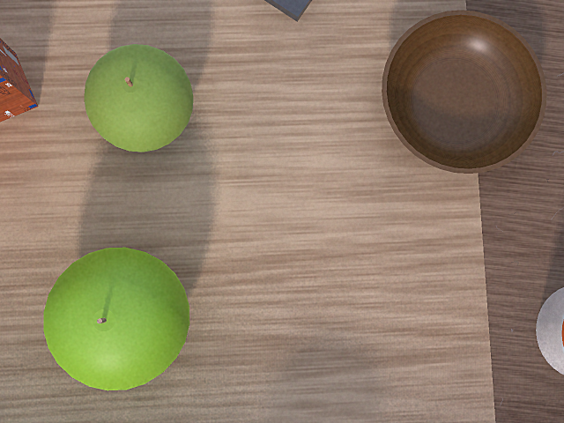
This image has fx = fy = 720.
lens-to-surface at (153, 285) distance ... 0.384m
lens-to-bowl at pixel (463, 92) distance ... 0.460m
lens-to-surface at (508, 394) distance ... 0.444m
